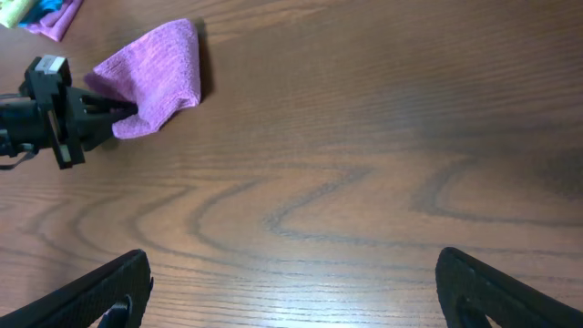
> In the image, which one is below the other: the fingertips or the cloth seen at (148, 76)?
The fingertips appear below the cloth seen at (148, 76) in the image.
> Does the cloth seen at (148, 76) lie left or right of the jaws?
Left, as far as I can tell.
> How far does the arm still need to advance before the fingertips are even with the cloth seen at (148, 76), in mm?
304 mm.
